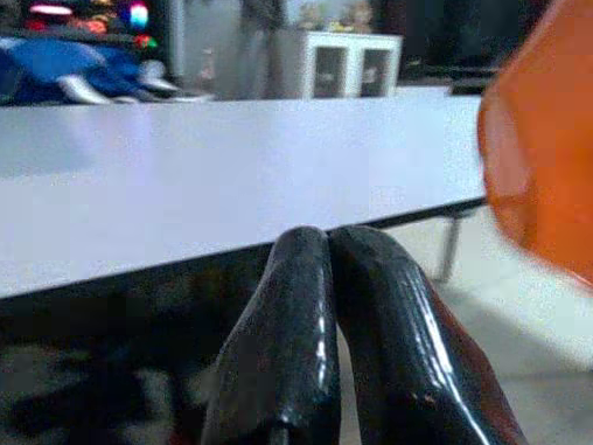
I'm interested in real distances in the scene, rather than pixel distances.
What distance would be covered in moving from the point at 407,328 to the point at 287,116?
2.751 feet

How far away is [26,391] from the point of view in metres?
0.84

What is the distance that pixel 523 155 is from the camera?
217 mm

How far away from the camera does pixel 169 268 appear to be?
1.158 ft

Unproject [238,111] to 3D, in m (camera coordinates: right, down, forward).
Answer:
(-0.107, -0.205, 0.875)

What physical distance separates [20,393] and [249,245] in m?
0.69

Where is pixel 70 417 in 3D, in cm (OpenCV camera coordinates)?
(-38.7, 33.4, 82.5)

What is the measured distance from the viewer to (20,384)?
2.773 ft

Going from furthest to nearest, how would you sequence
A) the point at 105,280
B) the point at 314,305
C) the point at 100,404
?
1. the point at 100,404
2. the point at 105,280
3. the point at 314,305

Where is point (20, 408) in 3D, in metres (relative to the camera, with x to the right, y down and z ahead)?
(-0.476, 0.320, 0.830)

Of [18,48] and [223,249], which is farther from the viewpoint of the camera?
[18,48]

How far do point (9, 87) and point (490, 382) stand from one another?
1.07 m

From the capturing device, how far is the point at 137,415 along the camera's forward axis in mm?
832

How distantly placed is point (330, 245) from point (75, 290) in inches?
10.97

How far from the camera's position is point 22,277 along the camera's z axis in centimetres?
31.6

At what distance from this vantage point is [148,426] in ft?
2.72

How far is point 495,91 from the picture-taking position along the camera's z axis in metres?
0.23

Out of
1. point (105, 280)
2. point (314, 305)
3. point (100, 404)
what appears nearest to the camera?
point (314, 305)

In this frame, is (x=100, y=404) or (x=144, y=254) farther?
(x=100, y=404)

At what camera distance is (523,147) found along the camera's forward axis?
21.6 centimetres

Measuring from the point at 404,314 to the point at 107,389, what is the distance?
35.46 inches

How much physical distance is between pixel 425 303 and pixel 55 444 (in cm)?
92.5
